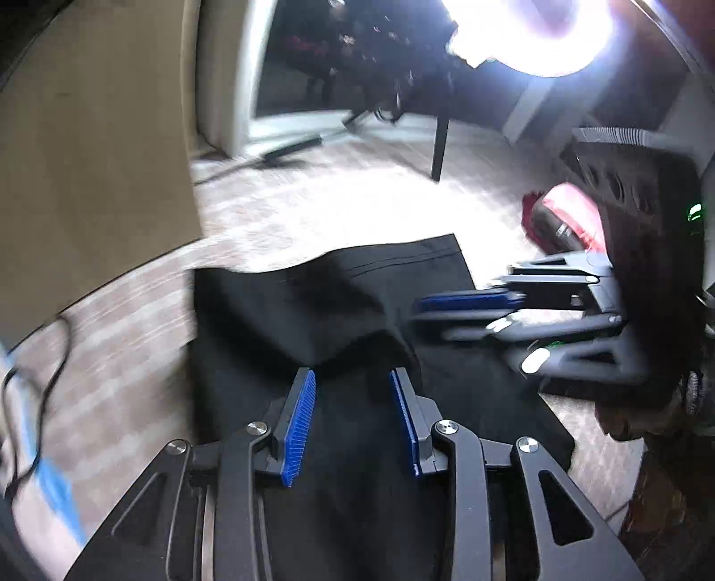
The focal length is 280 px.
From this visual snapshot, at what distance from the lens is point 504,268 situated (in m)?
0.260

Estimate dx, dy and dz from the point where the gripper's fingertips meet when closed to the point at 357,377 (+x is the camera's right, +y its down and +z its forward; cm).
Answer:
(0.2, 0.7, 2.0)

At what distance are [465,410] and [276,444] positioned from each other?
0.445 feet

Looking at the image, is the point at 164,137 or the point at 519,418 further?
the point at 519,418

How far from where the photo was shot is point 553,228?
0.959 feet

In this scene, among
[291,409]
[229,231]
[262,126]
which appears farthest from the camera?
[262,126]

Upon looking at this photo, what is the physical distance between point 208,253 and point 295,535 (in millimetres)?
185

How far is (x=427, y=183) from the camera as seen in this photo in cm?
30.0

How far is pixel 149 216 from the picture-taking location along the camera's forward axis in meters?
0.136

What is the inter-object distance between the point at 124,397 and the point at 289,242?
0.512ft

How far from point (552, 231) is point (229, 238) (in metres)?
0.381

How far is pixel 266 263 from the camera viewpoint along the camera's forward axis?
0.598 feet

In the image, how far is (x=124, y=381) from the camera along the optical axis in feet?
0.376

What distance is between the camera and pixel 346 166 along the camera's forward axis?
26.8 centimetres

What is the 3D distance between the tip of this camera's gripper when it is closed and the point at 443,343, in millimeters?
76

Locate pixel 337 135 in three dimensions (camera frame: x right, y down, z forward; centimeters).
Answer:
(-2.1, -21.1, 30.4)

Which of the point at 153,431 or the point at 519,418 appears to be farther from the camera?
the point at 519,418

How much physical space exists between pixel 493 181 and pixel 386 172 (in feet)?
0.709

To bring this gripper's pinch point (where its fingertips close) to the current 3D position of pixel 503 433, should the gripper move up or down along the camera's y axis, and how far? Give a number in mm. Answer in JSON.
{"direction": "down", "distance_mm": 58}

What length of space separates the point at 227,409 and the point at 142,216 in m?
0.131

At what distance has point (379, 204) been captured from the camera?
0.249 metres

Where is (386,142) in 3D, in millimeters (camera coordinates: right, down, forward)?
(44, -216, 328)

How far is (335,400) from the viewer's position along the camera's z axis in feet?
0.479

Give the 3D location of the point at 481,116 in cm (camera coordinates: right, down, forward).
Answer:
(31.5, -45.9, 51.7)

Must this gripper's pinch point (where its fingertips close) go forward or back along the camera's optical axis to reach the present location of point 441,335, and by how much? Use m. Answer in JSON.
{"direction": "forward", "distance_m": 0.048}

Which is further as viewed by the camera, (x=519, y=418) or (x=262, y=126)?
(x=262, y=126)

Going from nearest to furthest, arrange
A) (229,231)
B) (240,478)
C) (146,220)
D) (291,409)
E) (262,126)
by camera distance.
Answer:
(240,478) < (291,409) < (146,220) < (229,231) < (262,126)
